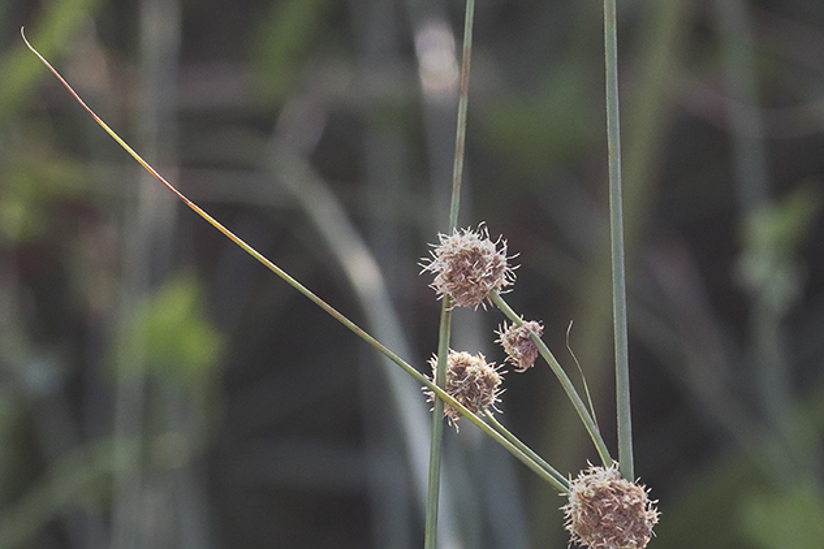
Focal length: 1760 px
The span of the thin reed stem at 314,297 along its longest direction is 72 mm.
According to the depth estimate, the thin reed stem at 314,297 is 181 mm from the camera.
